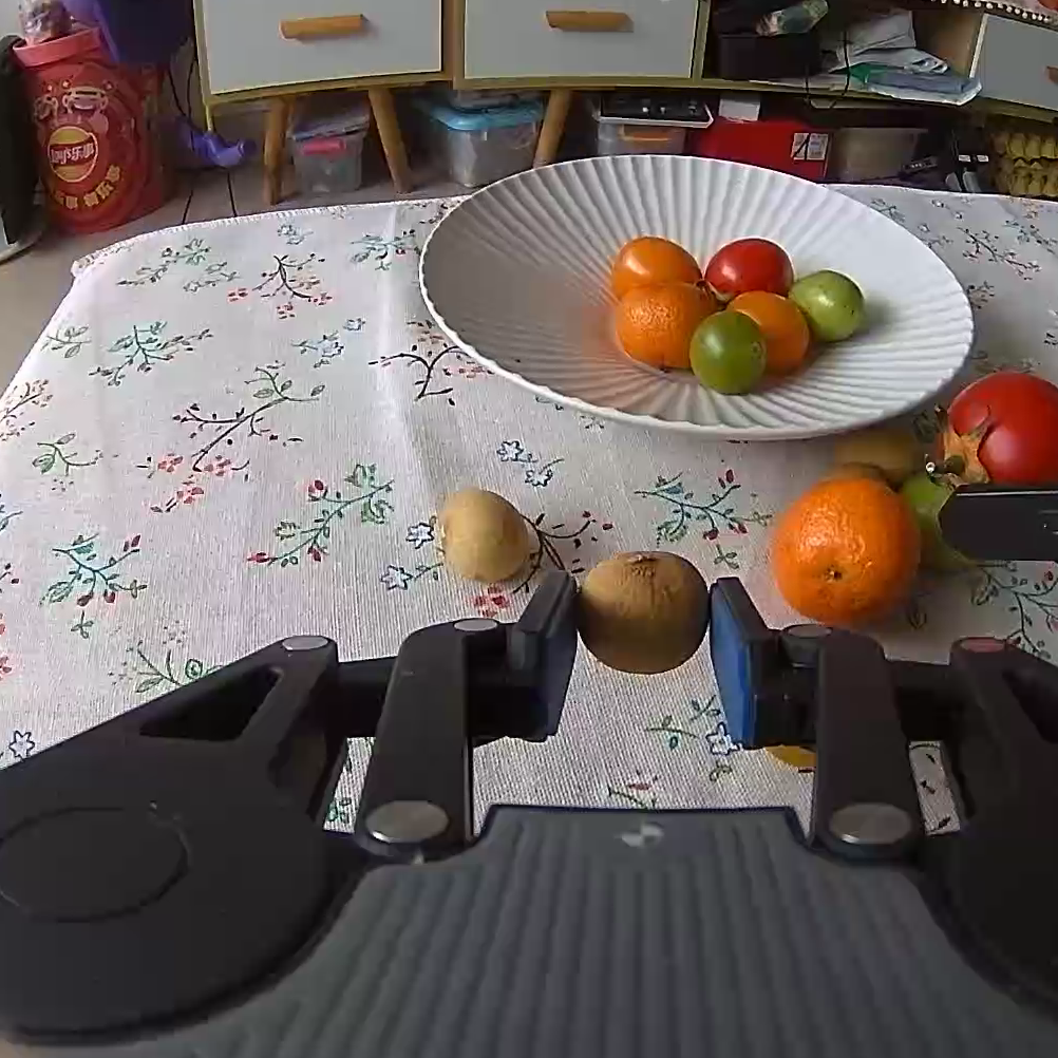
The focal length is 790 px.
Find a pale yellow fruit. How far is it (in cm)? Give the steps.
Position in the image: (483, 535)
Opposite edges: (436, 537), (537, 537)
Size in pixels = 537 - 436 = 101 px
True size: about 2.8 cm
Depth = focal length * true size / size in pixels = 790 * 2.8 / 101 = 21.9 cm
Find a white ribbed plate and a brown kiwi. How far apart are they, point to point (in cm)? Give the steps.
White ribbed plate: at (507, 293), depth: about 29.5 cm
Brown kiwi: at (644, 611), depth: about 14.0 cm
Difference in the image plane: about 9.6 cm
Depth difference = 29.5 - 14.0 = 15.5 cm
Total distance = sqrt(difference in the image plane^2 + depth difference^2) = sqrt(9.6^2 + 15.5^2) = 18.2 cm
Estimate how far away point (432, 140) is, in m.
1.23
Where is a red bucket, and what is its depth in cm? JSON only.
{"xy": [95, 145], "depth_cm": 97.9}
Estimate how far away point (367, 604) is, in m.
0.21
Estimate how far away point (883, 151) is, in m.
1.36
